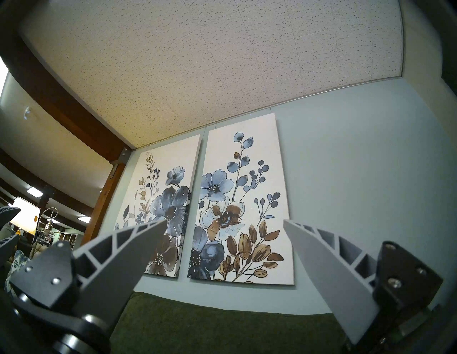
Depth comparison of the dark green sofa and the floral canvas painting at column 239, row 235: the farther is the floral canvas painting.
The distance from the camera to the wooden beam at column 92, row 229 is 156.4 cm.
